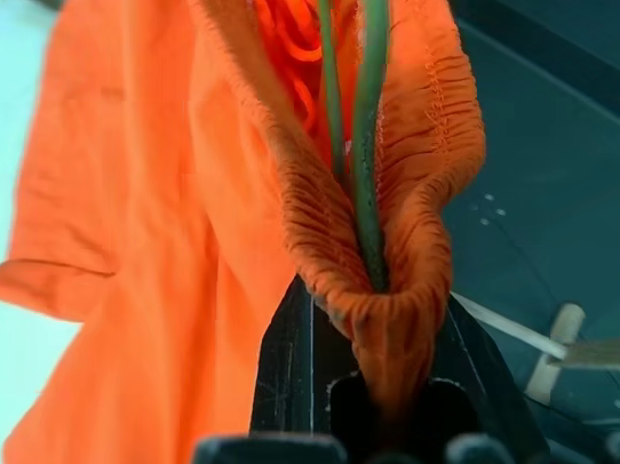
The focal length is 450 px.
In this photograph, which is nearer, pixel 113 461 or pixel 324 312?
pixel 324 312

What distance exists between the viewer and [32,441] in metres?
0.218

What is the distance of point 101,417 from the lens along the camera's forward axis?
205 millimetres

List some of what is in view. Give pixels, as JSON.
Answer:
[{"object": "wire hanger", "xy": [365, 126]}]

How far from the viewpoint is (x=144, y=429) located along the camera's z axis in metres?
0.194

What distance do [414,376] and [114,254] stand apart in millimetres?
215

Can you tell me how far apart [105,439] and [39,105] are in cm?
21.9

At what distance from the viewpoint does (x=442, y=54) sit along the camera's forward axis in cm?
9.9

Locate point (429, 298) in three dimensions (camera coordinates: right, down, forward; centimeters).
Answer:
(1.6, 0.9, 6.2)

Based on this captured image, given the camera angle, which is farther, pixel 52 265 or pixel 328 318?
pixel 52 265

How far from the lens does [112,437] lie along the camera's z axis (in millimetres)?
199

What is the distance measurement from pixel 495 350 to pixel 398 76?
0.208 feet

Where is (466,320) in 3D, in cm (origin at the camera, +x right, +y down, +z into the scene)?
(2.4, 1.3, 6.8)

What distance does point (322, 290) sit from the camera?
0.064 m

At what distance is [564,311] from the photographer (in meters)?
0.864

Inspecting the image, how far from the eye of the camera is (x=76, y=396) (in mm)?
215

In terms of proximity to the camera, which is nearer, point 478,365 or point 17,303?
point 478,365

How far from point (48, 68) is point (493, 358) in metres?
0.336
